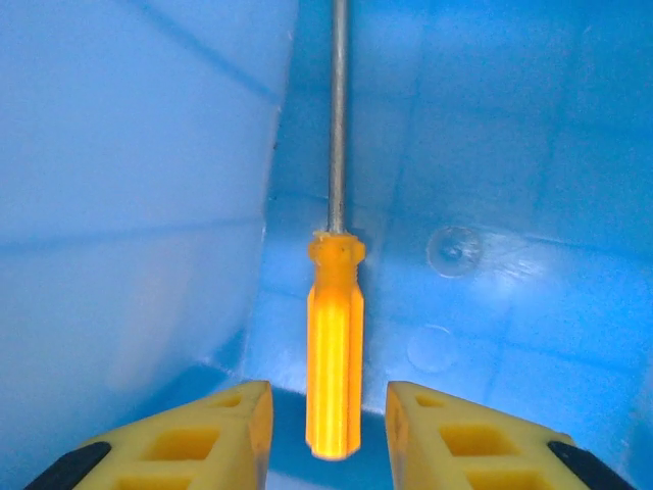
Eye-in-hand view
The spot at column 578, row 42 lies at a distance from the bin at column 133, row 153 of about 12.1cm.
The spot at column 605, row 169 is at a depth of 11.5cm.
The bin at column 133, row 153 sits 7.1cm from the camera.
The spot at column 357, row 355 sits 12.3cm from the camera.
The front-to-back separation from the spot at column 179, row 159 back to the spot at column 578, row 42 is 2.8cm.
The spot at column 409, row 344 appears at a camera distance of 13.3cm.
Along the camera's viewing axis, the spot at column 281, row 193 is 13.4cm out.
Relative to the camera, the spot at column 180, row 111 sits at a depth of 8.1cm.
